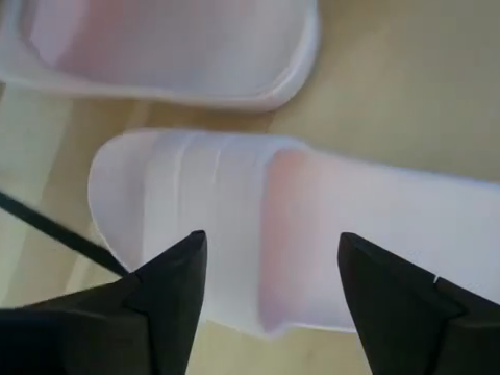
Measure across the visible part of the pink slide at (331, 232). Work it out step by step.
Actual size ≈ 8.8 cm
Edges: (326, 329), (336, 156)
Size in pixels = sqrt((336 - 326)^2 + (329 - 156)^2) = 173 px
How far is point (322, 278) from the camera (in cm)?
17.3
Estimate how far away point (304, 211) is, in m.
0.176
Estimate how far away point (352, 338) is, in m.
0.168
